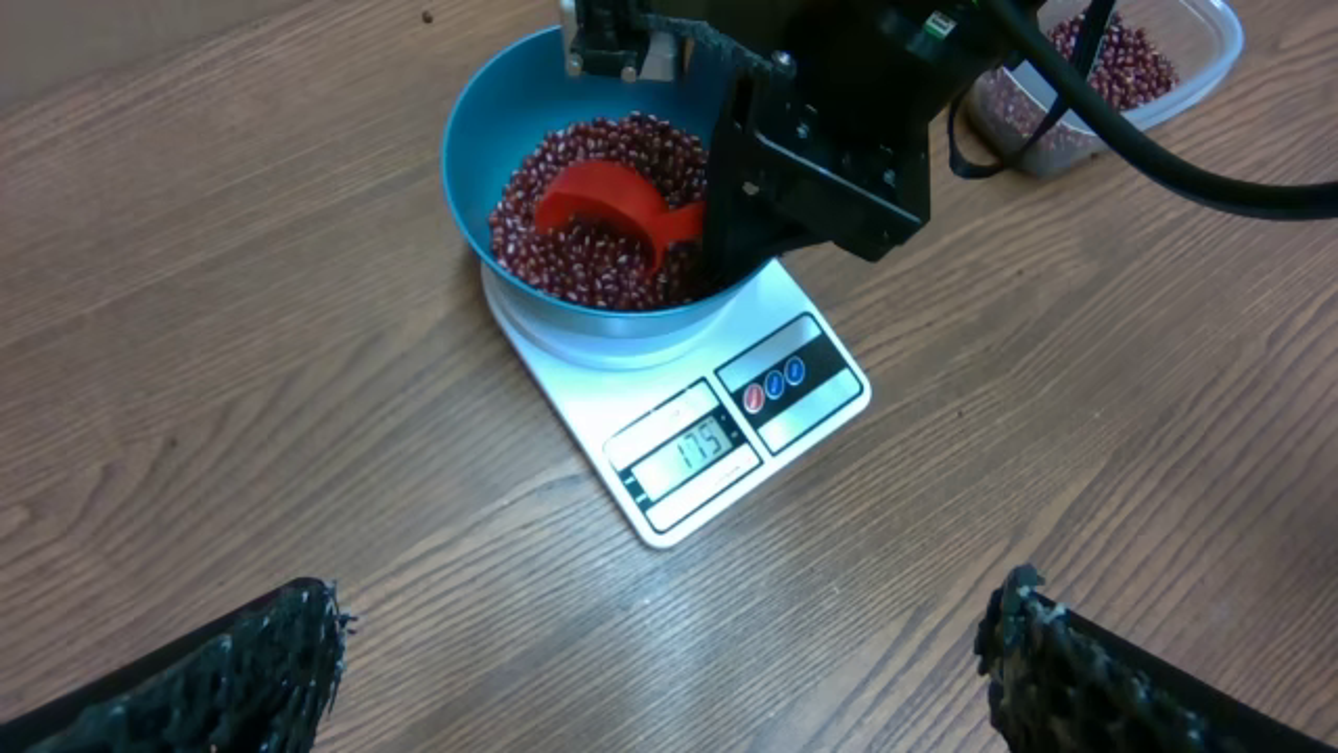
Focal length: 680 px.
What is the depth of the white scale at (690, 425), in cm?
38.1
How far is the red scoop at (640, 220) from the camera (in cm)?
32.0
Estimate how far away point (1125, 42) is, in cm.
46.7
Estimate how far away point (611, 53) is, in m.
0.215
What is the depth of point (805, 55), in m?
0.204
